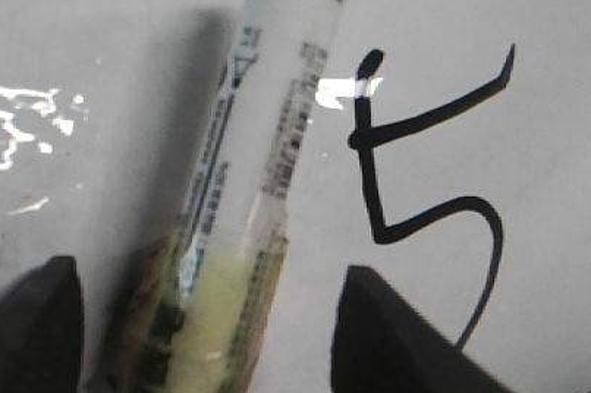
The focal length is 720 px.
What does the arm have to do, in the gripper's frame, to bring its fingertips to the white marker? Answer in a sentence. Using the gripper's own axes, the move from the fingertips to the white marker is 0.007 meters to the right, 0.018 meters up and 0.000 meters forward.
